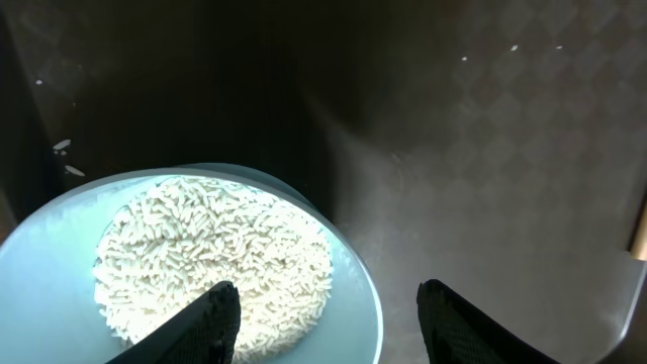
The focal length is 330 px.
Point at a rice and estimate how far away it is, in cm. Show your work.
Pixel: (207, 232)
Edges: (98, 247), (330, 289)
Size in the image = √((330 - 98)² + (289 - 247)²) = 236 px
Physical size ≈ 9.4 cm
Depth = focal length · physical size / size in the image = 330 · 9.4 / 236 = 13.1 cm
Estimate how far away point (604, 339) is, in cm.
18.6
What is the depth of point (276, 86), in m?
0.122
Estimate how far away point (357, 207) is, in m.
0.143
